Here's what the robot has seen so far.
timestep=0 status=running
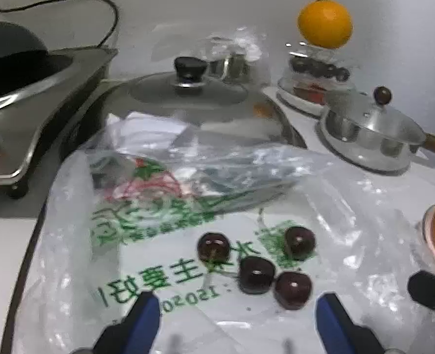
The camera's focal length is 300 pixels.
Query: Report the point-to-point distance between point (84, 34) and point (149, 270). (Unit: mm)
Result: 553
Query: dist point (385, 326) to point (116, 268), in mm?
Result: 214
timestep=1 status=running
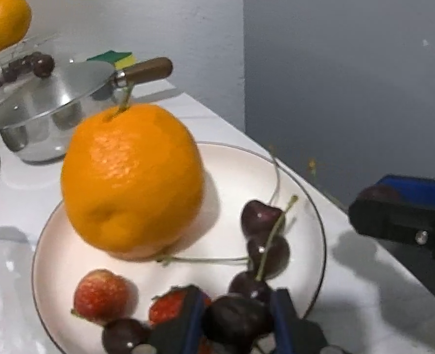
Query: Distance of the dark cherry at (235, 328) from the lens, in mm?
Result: 97
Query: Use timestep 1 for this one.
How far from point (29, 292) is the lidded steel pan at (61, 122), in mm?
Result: 170
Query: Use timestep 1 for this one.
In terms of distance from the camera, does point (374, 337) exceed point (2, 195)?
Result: no
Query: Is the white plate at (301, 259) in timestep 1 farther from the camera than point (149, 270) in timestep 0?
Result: no
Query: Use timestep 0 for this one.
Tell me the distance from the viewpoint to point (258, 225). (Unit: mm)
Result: 271
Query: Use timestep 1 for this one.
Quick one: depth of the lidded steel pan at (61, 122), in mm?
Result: 276
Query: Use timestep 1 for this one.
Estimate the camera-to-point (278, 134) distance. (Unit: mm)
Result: 521
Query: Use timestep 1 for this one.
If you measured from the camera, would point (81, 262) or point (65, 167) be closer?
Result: point (65, 167)
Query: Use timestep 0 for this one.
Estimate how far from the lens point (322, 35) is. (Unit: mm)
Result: 438
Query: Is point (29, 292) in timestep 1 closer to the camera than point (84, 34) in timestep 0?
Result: yes
